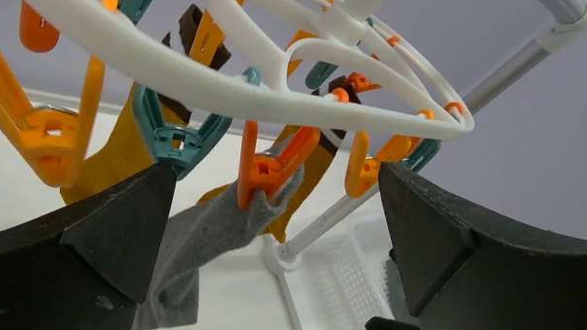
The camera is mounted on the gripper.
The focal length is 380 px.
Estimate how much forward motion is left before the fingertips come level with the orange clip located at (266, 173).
13 millimeters
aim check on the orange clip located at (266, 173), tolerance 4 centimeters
yes
